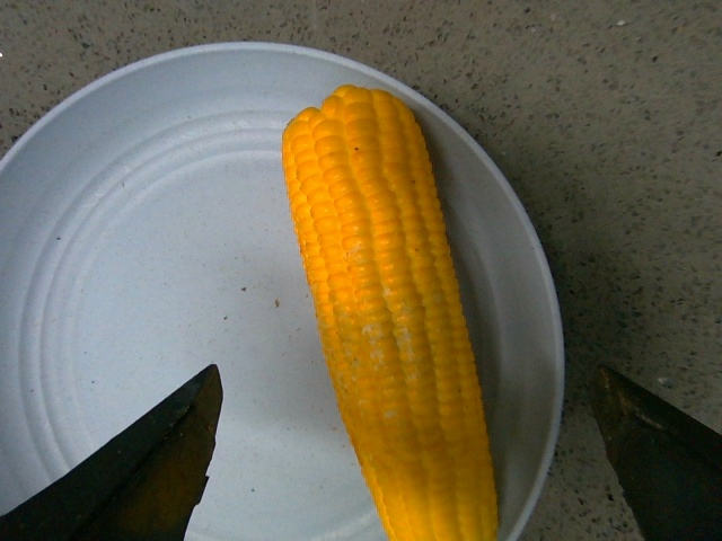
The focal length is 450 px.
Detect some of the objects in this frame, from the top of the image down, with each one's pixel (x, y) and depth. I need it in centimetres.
- yellow corn cob: [364, 205]; 12.6 cm
- white plate: [147, 240]; 17.7 cm

